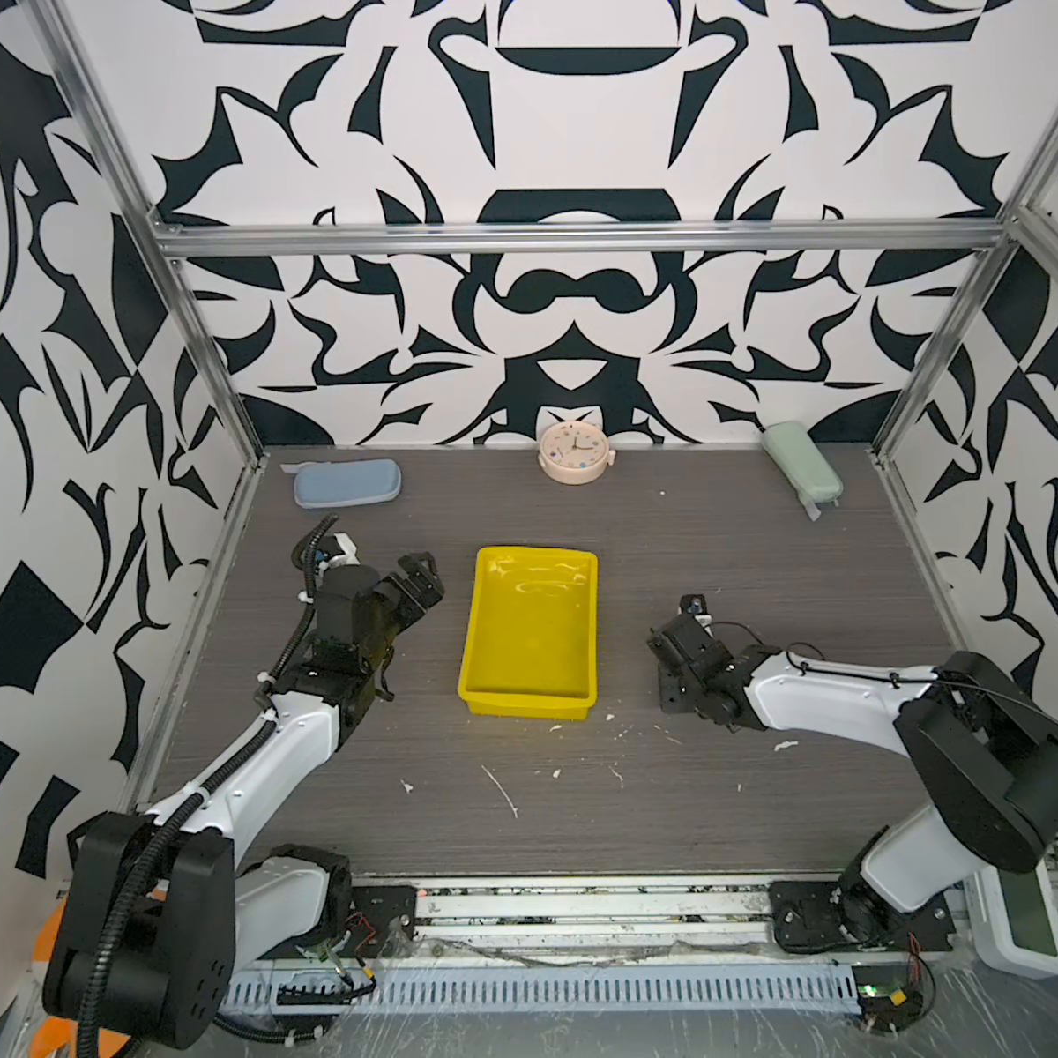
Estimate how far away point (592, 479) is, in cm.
118.7
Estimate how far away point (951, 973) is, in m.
0.717
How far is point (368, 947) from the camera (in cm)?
73.0
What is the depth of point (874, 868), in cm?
63.5
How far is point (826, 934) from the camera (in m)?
0.737
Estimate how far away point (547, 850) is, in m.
0.807
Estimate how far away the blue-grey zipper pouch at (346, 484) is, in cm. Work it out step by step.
True span: about 19.0 cm
Opposite edges: (292, 485), (401, 482)
Span in the image = sqrt((401 - 292)^2 + (485 - 482)^2) = 109 px
Focal length: about 670 px
Depth = focal length * true span / span in the image = 670 * 19.0 / 109 = 116.8 cm
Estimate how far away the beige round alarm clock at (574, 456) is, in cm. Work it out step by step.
True span: about 13.0 cm
Opposite edges: (550, 431), (599, 480)
Span in the image = sqrt((599 - 550)^2 + (480 - 431)^2) = 69 px
Depth = focal length * true span / span in the image = 670 * 13.0 / 69 = 126.2 cm
